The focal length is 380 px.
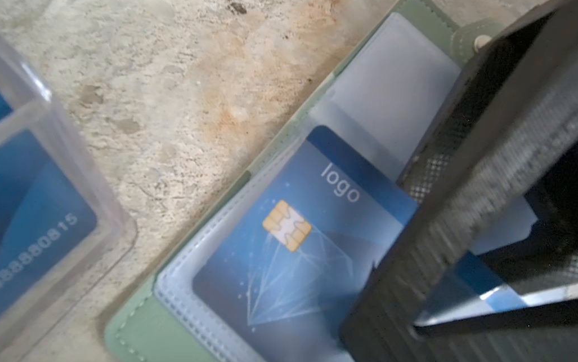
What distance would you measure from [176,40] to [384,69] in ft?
0.259

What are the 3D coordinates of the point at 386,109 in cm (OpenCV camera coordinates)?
(3.6, -2.5, 14.3)

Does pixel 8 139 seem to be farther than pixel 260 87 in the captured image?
No

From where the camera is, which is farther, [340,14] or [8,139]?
[340,14]

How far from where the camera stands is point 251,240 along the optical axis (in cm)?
10.0

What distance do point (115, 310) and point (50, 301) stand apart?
14 mm

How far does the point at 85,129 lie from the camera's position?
0.344 ft

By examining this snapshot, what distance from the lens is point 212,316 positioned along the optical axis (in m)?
0.093

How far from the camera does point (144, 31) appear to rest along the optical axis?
4.81 inches

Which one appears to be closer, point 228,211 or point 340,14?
point 228,211

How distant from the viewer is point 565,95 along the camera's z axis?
0.202 ft

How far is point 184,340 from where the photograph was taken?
0.091 metres

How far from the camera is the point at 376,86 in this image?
0.146m

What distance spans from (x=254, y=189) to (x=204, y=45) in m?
0.052

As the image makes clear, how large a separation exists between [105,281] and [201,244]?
25 mm

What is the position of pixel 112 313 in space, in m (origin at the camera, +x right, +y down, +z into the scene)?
(-0.043, 0.030, 0.091)

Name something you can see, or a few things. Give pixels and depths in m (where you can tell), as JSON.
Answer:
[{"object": "blurred acrylic stand", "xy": [75, 182]}, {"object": "card holder", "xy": [157, 358], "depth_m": 0.089}, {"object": "blue card", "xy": [286, 264], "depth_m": 0.099}]

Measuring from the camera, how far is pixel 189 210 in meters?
0.108
